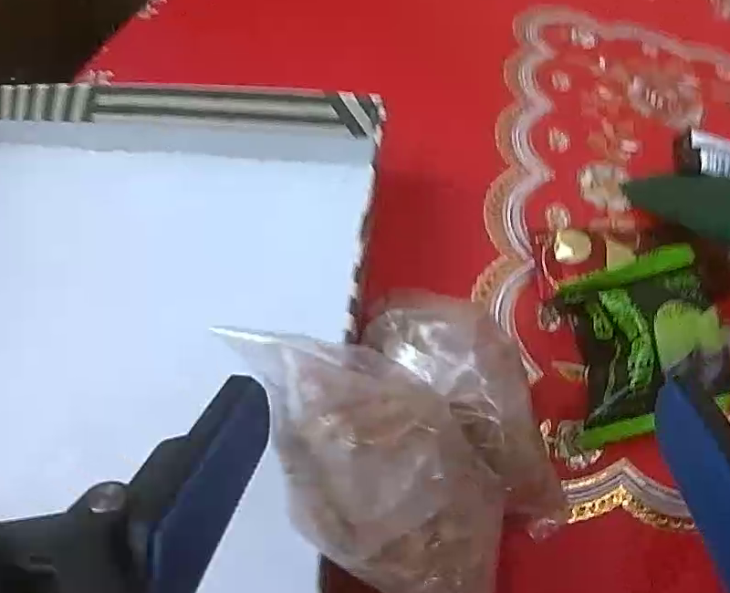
the spot at (293, 50) distance from viewpoint: 26.6 cm
depth of the spot at (709, 140): 22.3 cm
lens-to-spot at (297, 399) distance: 12.0 cm
the spot at (276, 109)/the spot at (709, 419) farther from lens: the spot at (276, 109)
